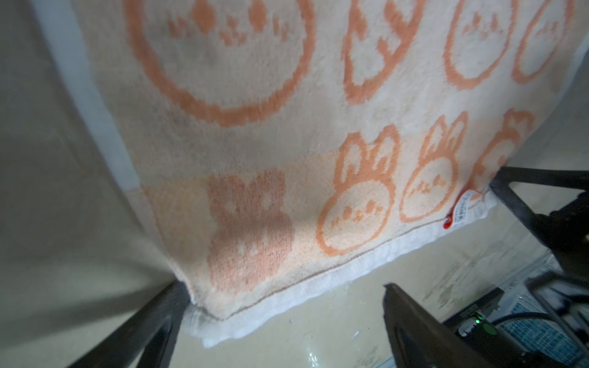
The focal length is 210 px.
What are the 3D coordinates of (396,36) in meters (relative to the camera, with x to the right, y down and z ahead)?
(0.045, -0.053, 0.082)

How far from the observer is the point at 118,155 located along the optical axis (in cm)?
6.6

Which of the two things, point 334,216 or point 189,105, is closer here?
point 189,105

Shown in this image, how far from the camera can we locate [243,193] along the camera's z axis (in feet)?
0.288

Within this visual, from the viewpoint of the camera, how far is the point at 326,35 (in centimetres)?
7.2

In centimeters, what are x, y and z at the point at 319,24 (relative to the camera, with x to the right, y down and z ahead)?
(1.2, -4.9, 7.0)

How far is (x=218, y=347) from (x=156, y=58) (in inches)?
5.67

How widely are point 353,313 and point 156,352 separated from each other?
0.510 feet

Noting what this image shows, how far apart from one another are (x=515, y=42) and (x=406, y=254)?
14.4 cm

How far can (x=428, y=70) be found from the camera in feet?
0.315

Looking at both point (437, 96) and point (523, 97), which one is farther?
point (523, 97)

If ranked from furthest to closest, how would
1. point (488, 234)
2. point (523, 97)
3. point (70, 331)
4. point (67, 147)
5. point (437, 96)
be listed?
point (488, 234) → point (523, 97) → point (437, 96) → point (70, 331) → point (67, 147)

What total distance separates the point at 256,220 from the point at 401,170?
0.086 metres

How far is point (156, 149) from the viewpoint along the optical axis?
0.225ft

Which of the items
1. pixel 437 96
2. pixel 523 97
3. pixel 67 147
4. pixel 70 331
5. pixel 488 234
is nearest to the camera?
pixel 67 147

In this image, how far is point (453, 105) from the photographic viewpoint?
113 mm

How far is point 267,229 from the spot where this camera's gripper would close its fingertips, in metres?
0.029

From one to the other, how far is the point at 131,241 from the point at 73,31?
0.064m

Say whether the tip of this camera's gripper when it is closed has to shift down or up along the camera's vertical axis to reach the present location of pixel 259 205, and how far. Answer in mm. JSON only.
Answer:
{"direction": "up", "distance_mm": 40}

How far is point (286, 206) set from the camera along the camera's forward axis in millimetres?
99

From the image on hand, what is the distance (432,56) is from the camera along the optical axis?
94 mm

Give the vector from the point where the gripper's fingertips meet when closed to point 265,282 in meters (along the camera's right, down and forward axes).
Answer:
(-0.009, 0.004, 0.020)

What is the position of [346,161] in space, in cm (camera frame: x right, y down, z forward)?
(3.0, -0.8, 10.0)

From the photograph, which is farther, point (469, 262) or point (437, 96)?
point (469, 262)

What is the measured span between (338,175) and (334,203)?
16mm

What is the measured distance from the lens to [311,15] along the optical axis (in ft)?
0.224

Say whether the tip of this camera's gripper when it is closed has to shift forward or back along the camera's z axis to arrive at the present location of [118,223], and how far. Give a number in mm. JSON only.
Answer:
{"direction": "back", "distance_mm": 19}
